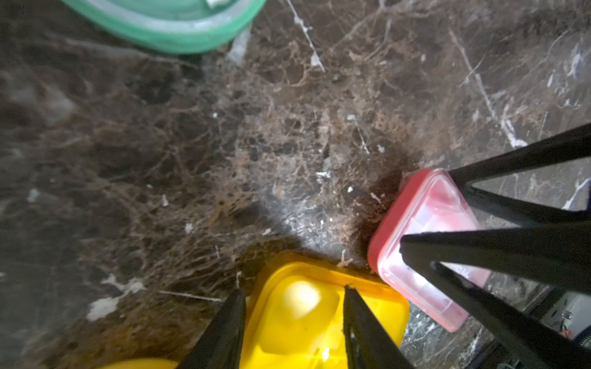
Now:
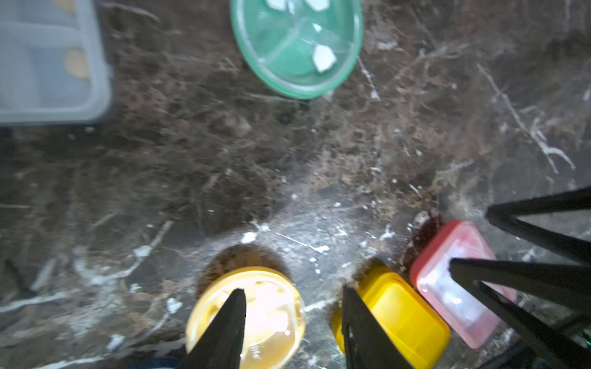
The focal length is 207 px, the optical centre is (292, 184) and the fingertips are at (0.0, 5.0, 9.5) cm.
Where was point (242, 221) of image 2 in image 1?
[84, 283]
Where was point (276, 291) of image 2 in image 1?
out of view
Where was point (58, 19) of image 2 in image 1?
out of view
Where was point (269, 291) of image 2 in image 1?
out of view
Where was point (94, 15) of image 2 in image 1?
out of view
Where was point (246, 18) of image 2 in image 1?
out of view
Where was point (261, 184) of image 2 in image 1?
[117, 214]
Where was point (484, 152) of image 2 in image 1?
[455, 146]
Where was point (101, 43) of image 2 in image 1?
out of view
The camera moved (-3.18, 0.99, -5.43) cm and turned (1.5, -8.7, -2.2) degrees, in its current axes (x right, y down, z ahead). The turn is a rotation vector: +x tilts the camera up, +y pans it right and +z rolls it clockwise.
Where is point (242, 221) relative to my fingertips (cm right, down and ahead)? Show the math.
In image 1: (84, 283)
Lens distortion: small
Corrected for the turn = (84, 283) rotated by (-1.5, 8.7, 2.2) degrees = (134, 270)
Disparity in x = 134 - 242 = -108 px
Pixels from centre = 134 - 292 = -158 px
Depth = (focal length × move right - pixels from centre × move ahead) / disparity = (207 × (-3.18) - (-158) × (-5.43)) / (-108) = (-658.26 - 857.94) / (-108) = -1516.2 / (-108) = 14.0 cm
Right of the camera ≈ -3.4 cm
Down from the camera ≈ 2.3 cm
Offset = (right, down, depth) - fingertips = (-3.4, 2.3, 14.0) - (0.0, 5.0, 9.5) = (-3.4, -2.7, 4.5) cm
Is that point where the fingertips would close? no
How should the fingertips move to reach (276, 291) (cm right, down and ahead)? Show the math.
In image 1: out of view, so can't triangulate
Estimated depth ≈ 13.7 cm
Right of the camera ≈ -1.0 cm
Down from the camera ≈ 6.6 cm
Offset = (right, down, depth) - fingertips = (-1.0, 6.6, 13.7) - (0.0, 5.0, 9.5) = (-1.0, 1.6, 4.2) cm
Is that point where the fingertips would close? no
